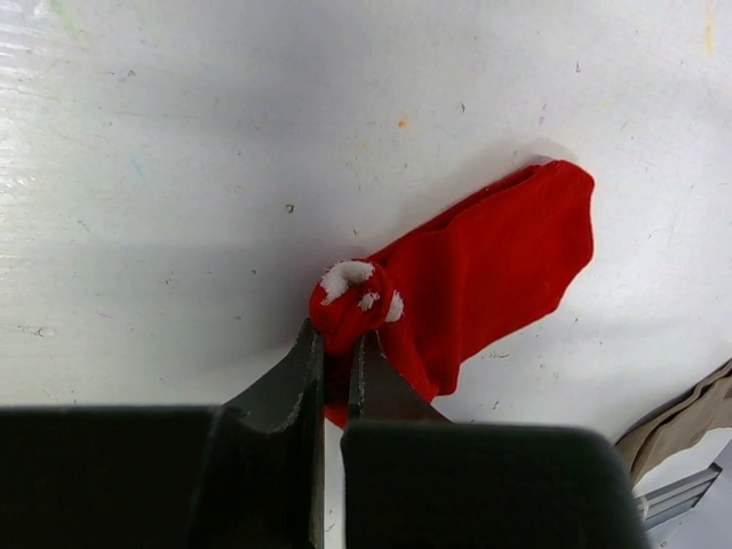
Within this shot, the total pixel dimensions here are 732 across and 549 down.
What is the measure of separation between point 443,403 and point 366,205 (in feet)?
0.39

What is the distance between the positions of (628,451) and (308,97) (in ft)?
1.20

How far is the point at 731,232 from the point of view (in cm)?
26.7

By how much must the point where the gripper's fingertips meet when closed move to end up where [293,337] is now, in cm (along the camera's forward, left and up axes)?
(1.0, 1.9, -0.4)

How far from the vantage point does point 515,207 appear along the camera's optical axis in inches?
6.48

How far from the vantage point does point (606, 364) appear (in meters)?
0.28

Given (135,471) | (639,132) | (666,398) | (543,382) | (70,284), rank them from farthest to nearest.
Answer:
(666,398), (543,382), (639,132), (70,284), (135,471)

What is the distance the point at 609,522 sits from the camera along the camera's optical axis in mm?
30

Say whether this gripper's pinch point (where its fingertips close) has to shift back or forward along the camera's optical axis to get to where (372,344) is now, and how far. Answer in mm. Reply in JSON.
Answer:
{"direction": "back", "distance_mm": 32}

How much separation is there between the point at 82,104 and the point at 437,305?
0.12 metres

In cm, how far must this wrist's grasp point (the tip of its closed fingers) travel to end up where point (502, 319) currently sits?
7.9

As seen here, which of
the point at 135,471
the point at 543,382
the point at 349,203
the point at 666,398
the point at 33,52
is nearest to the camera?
the point at 135,471

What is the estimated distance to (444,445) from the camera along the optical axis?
33 mm

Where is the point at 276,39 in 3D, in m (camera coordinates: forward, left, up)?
(0.110, 0.022, 0.059)

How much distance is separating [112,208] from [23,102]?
2.8cm

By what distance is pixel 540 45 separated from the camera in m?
0.14

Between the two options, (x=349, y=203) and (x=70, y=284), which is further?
(x=349, y=203)

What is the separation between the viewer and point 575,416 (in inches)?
11.75

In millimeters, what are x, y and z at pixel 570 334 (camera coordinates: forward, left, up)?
(242, -112, -31)

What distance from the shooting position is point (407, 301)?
164 millimetres

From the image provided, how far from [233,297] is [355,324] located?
4.0cm

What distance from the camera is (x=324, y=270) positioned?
15.1cm

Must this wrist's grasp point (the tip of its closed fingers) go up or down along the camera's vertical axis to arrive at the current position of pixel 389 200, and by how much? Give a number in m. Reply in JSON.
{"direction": "up", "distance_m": 0.043}

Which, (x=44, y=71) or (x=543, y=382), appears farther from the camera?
(x=543, y=382)

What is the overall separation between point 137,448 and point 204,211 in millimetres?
100

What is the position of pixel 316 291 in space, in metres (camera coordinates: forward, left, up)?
(0.142, 0.015, -0.004)

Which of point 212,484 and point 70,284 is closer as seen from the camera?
point 212,484
